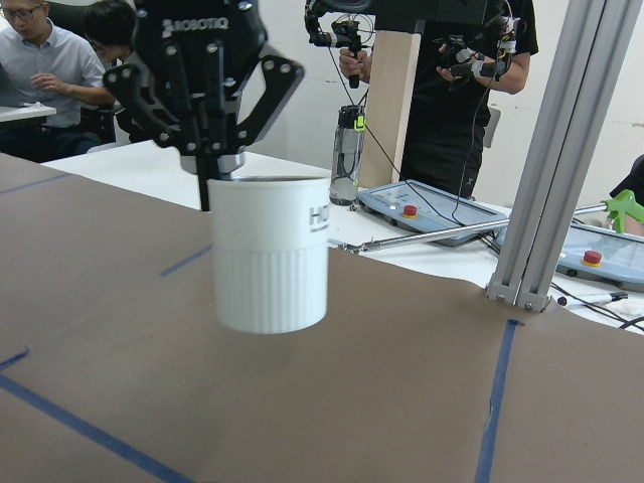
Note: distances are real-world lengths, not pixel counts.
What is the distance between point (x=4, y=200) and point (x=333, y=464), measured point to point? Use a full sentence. A string stretched from point (x=4, y=200) to point (x=333, y=464) would measure 68.7 centimetres.
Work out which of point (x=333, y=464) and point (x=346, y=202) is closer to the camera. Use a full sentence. Between point (x=333, y=464) and point (x=346, y=202), the one that comes first in depth is point (x=333, y=464).
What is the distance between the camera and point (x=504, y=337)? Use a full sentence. The distance between the lens and point (x=504, y=337) is 50.9 centimetres.
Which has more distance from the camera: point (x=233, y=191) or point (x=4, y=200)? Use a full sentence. In this photo, of point (x=4, y=200) and point (x=233, y=191), the more distant one is point (x=4, y=200).
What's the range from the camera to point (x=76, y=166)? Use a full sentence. The distance between the camera and point (x=76, y=166) comes out to 123.2 centimetres.
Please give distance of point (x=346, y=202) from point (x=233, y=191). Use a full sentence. The vector from point (x=346, y=202) to point (x=233, y=191) has a length of 91.2 centimetres.
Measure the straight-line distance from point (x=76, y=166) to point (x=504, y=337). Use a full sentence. Between point (x=76, y=166) and point (x=504, y=337), the distance is 115.7 centimetres.
